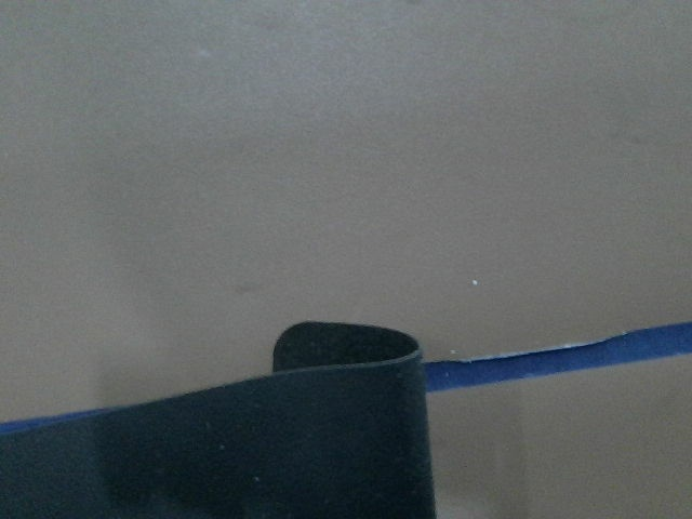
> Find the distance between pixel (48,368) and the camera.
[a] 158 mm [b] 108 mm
[a]
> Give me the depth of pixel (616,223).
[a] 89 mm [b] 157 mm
[b]
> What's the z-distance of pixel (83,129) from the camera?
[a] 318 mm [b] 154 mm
[b]
